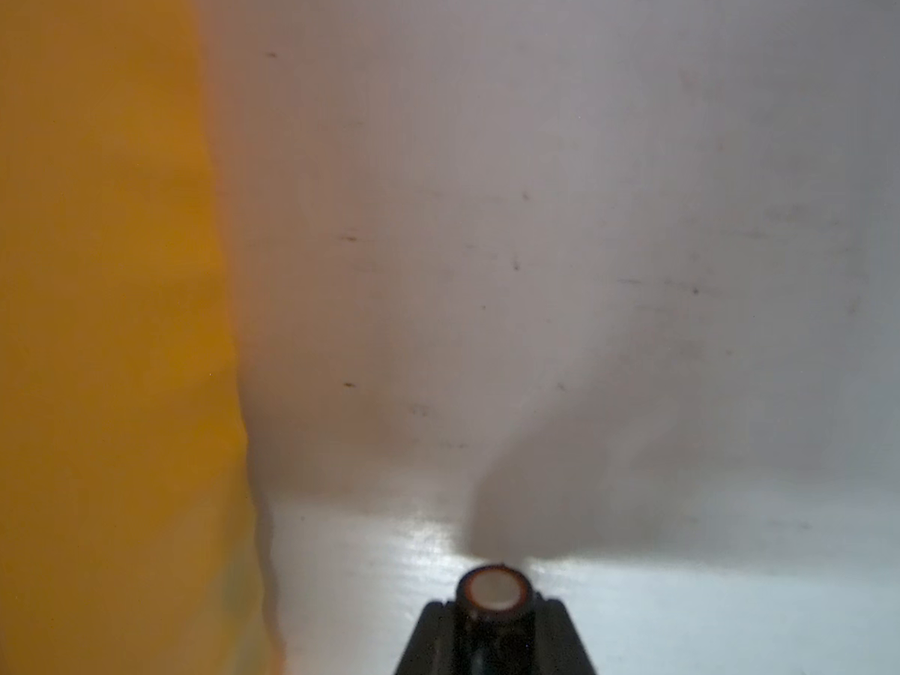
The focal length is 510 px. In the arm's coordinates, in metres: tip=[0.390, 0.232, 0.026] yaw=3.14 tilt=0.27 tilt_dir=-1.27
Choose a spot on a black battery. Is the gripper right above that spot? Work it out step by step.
Black battery: at (493, 592)
Going straight down, the gripper lands at: (486, 627)
Offset right in the picture ≈ 0.001 m
Offset up in the picture ≈ 0.014 m
Picture right, in the arm's axes = (cos(yaw), sin(yaw)) = (cos(3.14), sin(3.14)) = (-1.000, 0.002)
Picture up, in the arm's axes = (-sin(yaw), cos(yaw)) = (-0.002, -1.000)
Move = offset right × picture right + offset up × picture up = 0.001 × (-1.000, 0.002) + 0.014 × (-0.002, -1.000) = (-0.001, -0.014) m
Target = tip + move = (0.390, 0.232) + (-0.001, -0.014) = (0.389, 0.218) m
Distance to move = √((-0.001)² + (-0.014)²) = 0.014 m
Lined up (within 0.02 m)? 0.014 < 0.02, so yes
